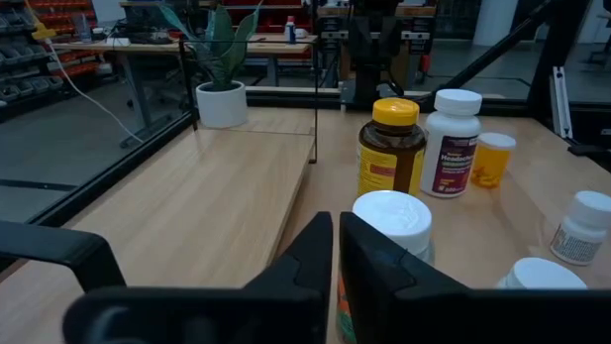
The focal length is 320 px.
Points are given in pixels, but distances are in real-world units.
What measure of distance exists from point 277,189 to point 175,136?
1.163ft

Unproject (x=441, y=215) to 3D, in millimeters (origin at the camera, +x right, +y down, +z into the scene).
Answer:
(167, 54, 391)

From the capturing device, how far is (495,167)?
424 mm

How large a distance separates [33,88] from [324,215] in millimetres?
4881

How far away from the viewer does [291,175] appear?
1.267 ft

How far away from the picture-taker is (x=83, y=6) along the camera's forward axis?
166.52 inches

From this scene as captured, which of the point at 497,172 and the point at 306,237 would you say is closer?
the point at 306,237

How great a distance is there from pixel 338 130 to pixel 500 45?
386 millimetres

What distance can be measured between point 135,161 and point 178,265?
1.072 feet

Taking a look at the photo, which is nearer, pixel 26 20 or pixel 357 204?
pixel 357 204

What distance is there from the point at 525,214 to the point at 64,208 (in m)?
0.560

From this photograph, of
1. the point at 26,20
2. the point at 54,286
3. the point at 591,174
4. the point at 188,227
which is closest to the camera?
the point at 54,286

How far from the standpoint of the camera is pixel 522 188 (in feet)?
1.443

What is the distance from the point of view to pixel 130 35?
2.656 m

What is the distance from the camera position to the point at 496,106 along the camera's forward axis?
0.708 metres

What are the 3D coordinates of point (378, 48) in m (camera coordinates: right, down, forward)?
(0.114, -0.193, 0.498)

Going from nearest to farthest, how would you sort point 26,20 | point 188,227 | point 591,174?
point 188,227 → point 591,174 → point 26,20

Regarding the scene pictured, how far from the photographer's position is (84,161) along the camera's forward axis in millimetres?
2575

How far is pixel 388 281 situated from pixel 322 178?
41.4 cm

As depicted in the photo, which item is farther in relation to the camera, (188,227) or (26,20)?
(26,20)

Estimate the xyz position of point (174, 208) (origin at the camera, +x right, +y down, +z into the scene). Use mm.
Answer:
(-133, 37, 327)

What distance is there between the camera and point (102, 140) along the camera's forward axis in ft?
9.645

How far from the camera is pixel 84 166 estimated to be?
250.7 centimetres
